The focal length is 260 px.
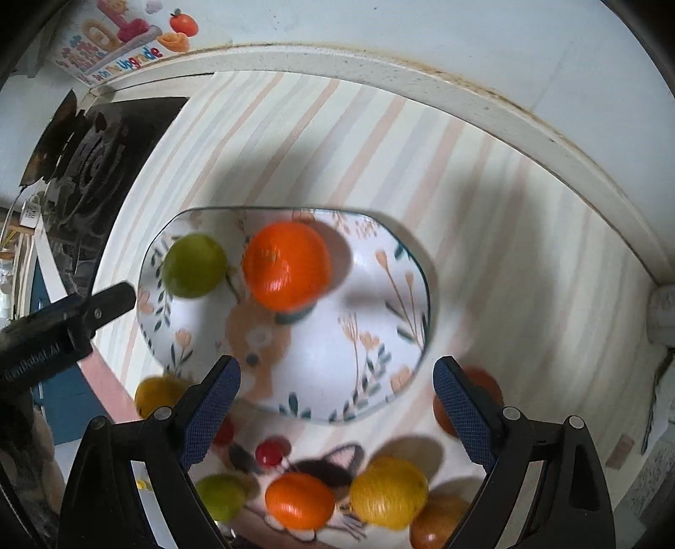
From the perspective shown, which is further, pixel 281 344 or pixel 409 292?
pixel 281 344

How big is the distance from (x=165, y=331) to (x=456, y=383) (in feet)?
0.859

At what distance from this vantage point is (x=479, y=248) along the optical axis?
19.7 cm

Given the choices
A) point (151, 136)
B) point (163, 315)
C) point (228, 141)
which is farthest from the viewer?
point (151, 136)

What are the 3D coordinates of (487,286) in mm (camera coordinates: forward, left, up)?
(193, -128, 1)

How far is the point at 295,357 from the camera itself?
0.680ft

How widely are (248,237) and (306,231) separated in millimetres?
75

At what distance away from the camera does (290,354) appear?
0.208 m

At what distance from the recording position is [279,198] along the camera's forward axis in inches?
9.10

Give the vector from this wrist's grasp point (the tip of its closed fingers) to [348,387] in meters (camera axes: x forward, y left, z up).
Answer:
(0.063, -0.009, -0.041)

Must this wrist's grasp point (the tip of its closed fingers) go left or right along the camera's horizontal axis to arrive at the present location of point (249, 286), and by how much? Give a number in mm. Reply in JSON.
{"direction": "left", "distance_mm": 62}

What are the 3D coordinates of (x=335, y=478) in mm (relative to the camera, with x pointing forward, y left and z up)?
(199, 1, -180)

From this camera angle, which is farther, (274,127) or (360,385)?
(274,127)

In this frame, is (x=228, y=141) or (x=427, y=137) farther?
(x=228, y=141)

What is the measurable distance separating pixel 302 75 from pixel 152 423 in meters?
0.358

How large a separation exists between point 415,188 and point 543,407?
0.243m

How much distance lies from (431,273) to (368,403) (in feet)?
0.373

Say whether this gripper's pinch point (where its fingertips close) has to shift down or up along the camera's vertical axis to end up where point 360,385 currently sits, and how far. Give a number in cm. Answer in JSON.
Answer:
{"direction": "down", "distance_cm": 3.8}

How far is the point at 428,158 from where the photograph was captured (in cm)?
21.1

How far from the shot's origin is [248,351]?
21.5 cm

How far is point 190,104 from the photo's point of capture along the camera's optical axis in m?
0.276

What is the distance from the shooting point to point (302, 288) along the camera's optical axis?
0.556 feet

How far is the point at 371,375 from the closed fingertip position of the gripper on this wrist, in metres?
0.073

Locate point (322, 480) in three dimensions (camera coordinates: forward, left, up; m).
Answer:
(0.200, 0.013, -0.185)

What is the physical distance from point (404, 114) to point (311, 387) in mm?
273

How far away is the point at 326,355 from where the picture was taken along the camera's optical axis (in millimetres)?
203

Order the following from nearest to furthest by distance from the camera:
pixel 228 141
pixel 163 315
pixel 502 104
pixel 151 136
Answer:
pixel 502 104, pixel 163 315, pixel 228 141, pixel 151 136
